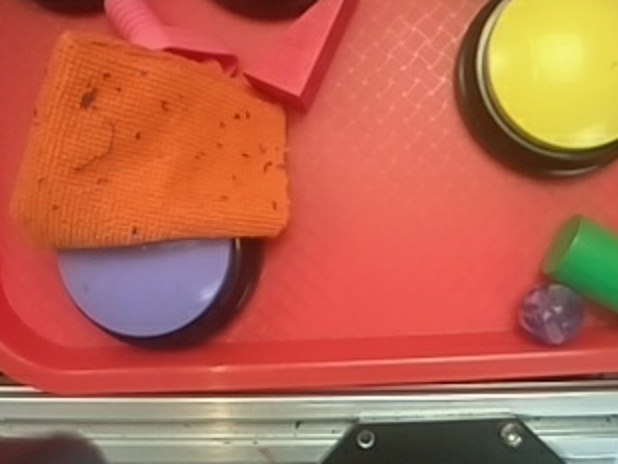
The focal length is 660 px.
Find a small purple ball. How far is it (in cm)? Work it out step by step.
Pixel: (549, 313)
Edges: (519, 314), (585, 314)
Size in the image = 585 - 519 = 66 px
Physical size ~ 2.8 cm
Depth = focal length * physical size / size in the image = 660 * 2.8 / 66 = 28.0 cm
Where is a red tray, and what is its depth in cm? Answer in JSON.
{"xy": [413, 349], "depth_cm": 28.4}
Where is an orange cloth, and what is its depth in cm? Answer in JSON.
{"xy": [153, 143], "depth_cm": 23.9}
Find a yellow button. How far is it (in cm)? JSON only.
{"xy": [569, 63], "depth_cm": 26.0}
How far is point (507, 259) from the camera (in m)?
0.293
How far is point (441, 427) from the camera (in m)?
0.274
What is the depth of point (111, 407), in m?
0.288
